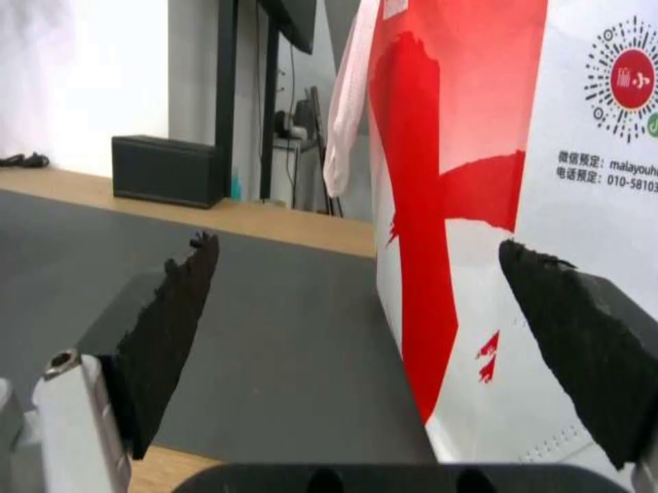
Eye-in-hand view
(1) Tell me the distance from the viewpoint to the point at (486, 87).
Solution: about 17.9 cm
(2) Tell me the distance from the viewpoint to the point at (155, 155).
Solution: about 69.3 cm
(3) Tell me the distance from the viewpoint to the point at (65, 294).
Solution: about 36.0 cm
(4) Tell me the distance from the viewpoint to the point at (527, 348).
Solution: about 18.4 cm
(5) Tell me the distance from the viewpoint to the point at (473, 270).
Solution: about 19.2 cm
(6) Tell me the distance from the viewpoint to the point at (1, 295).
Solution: about 34.1 cm
